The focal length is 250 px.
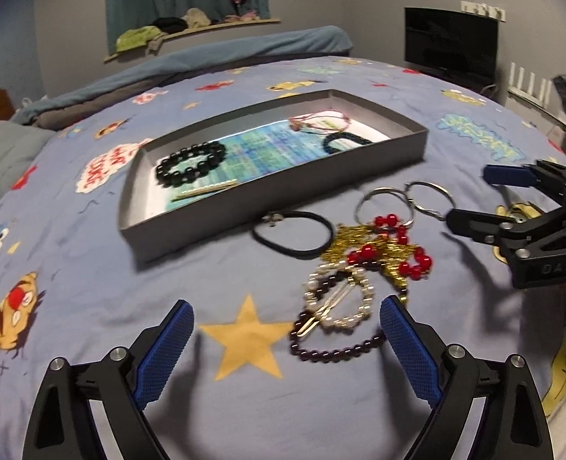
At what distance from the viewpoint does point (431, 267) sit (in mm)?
136

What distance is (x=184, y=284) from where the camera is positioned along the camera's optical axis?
150 mm

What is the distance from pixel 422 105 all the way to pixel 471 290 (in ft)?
1.33

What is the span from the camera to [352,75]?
1.980ft

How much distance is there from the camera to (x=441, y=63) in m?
1.06

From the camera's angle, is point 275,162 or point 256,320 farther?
point 275,162

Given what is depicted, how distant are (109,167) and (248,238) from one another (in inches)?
12.16

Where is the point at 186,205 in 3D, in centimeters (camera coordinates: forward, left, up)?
(15.6, 6.4, 1.6)

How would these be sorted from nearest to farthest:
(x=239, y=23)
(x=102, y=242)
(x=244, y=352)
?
1. (x=244, y=352)
2. (x=102, y=242)
3. (x=239, y=23)

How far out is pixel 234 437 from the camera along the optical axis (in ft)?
0.28

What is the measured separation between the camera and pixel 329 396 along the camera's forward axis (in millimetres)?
99

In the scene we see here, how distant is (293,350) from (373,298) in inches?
2.08

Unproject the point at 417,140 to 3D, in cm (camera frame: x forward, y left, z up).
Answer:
(20.6, -13.1, 8.8)

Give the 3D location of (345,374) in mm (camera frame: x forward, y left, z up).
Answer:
(106, -31, -72)

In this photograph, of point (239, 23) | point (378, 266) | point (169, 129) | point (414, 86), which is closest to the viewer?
point (378, 266)

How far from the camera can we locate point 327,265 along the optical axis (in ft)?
0.49

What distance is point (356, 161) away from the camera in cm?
19.2

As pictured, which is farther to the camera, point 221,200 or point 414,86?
point 414,86

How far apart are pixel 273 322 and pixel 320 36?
4.429ft

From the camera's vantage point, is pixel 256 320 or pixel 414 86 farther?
pixel 414 86

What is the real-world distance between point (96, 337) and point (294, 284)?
138 millimetres

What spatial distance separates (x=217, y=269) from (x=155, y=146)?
0.743 feet

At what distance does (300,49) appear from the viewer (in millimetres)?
978
